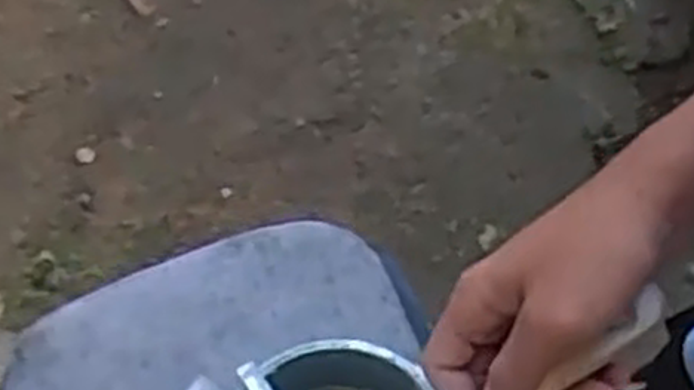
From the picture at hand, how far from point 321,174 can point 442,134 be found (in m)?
0.181

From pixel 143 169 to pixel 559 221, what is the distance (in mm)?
1184

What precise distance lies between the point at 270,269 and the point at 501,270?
609 millimetres

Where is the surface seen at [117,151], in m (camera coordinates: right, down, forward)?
(-0.324, -0.060, 1.623)

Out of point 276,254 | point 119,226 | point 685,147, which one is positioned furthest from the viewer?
point 119,226

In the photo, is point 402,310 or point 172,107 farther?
point 172,107

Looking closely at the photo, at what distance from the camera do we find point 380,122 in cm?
161.2

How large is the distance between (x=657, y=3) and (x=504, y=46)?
229 mm

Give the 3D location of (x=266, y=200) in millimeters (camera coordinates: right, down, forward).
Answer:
(-112, 8, 1590)

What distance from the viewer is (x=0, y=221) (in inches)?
61.57

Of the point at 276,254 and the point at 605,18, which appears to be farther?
the point at 605,18

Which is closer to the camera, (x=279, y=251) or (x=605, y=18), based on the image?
(x=279, y=251)

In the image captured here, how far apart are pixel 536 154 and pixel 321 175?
303 mm

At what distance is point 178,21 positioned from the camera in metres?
1.680

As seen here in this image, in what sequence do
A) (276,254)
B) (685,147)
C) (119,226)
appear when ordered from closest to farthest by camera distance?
(685,147) < (276,254) < (119,226)

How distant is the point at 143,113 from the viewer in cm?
163.6

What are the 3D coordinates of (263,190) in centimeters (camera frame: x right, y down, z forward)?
(-11.6, -0.6, 159.0)

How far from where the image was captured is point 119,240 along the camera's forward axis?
156.4 cm

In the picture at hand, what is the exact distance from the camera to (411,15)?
1675 millimetres

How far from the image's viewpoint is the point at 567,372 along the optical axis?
1.637 ft

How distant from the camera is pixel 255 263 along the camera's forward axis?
3.565 ft

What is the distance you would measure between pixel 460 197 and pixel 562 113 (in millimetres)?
194

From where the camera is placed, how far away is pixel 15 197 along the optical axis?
1584 mm
